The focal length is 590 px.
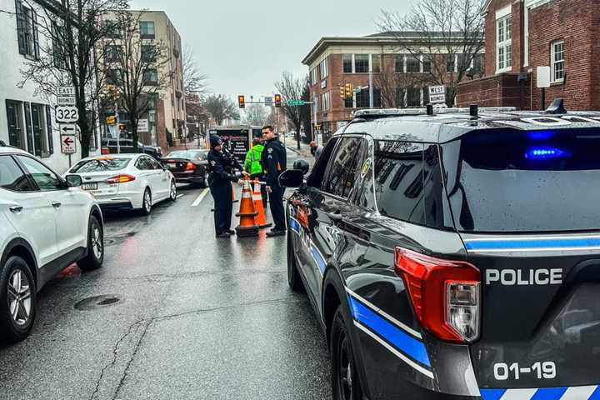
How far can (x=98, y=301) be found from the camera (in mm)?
6570

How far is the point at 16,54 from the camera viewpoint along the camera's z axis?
898 inches

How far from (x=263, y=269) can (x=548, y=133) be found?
584 cm

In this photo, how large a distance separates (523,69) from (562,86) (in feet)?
12.0

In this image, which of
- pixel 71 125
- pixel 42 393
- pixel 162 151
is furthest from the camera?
pixel 162 151

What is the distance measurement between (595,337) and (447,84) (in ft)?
124

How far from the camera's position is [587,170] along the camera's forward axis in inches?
96.8

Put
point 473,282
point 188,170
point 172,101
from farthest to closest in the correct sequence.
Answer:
point 172,101 → point 188,170 → point 473,282

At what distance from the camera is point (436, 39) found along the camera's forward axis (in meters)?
30.8

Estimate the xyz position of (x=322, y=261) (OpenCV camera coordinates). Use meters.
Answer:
(0.15, 0.41, 3.96)

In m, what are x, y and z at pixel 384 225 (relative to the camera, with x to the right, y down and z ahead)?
(0.41, 0.12, 2.83)

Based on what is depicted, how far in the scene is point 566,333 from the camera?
2225mm

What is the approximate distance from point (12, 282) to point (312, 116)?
6728 cm

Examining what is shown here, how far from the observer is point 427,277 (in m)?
2.27

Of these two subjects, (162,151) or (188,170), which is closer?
(188,170)

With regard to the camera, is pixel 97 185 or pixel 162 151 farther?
pixel 162 151

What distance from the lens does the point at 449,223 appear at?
2.39 m

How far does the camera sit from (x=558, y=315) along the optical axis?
87.7 inches

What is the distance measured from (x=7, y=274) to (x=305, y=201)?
2634mm

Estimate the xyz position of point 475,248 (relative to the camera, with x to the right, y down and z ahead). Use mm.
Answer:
(674, 187, 2250)

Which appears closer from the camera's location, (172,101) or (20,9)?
(20,9)

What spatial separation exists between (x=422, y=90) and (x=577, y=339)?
43.3 meters

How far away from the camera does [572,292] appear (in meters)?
2.23
